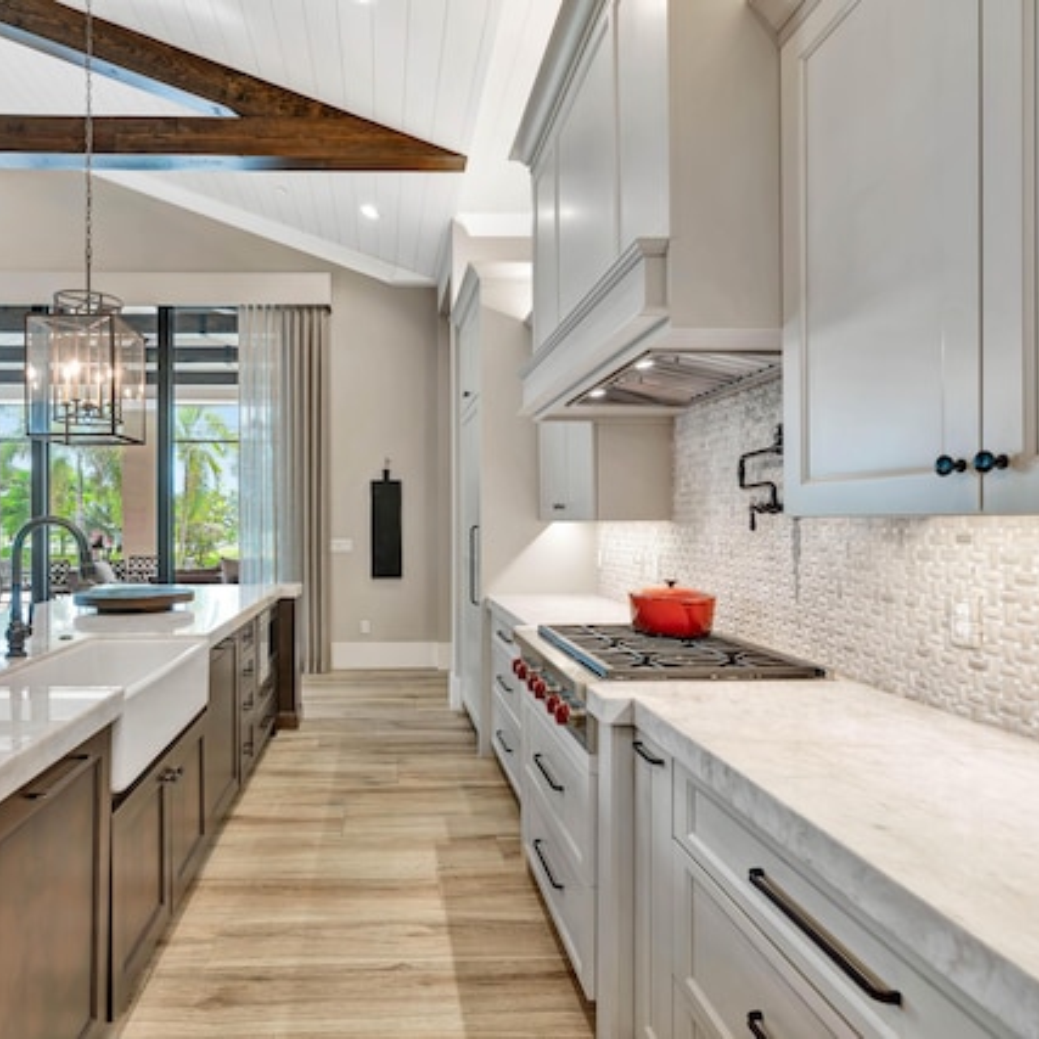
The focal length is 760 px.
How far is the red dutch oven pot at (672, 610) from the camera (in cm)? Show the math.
Opposite edges: (628, 601), (715, 611)
True size ≈ 26.5 cm
Size in the image = sqrt((715 - 628)^2 + (611 - 601)^2) = 88 px
Distance from the camera = focal length * true size / size in the image = 760 * 26.5 / 88 = 228.9 cm
